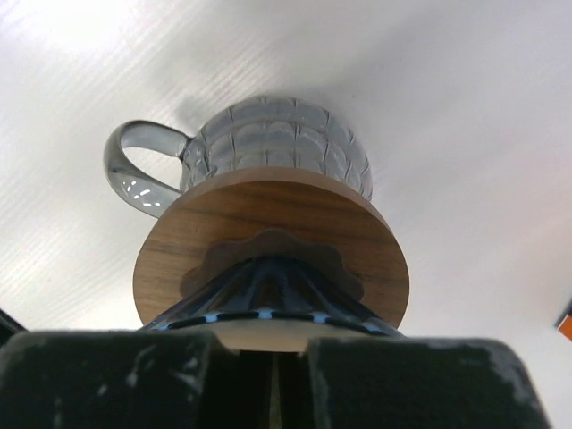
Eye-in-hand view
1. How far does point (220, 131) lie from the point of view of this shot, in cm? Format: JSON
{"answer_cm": 16.9}
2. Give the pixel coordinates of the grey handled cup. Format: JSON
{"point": [277, 143]}
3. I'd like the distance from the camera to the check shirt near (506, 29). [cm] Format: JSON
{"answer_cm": null}
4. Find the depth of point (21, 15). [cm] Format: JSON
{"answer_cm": 18.6}
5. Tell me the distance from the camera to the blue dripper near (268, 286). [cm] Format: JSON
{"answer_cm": 9.2}
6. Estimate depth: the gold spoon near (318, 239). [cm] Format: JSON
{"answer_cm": null}
